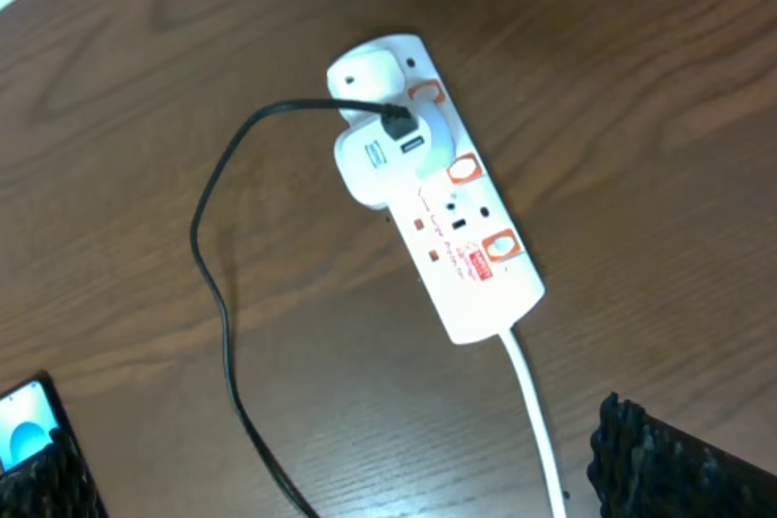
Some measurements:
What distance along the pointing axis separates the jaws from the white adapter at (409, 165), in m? Something like 0.227 m.
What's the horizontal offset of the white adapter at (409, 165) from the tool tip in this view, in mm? I'd say 49 mm to the right.
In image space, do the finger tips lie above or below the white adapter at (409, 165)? The finger tips appear below the white adapter at (409, 165) in the shot.
